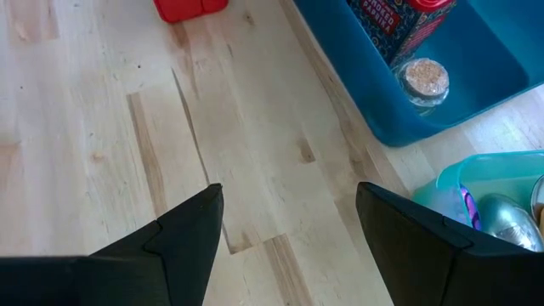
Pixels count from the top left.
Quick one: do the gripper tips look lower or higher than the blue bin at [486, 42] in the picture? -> Lower.
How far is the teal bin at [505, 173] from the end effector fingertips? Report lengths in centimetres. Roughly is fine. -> 20cm.
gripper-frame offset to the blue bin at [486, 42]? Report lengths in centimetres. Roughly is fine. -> 20cm right; 6cm up; 19cm forward.
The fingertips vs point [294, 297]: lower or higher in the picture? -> Higher.
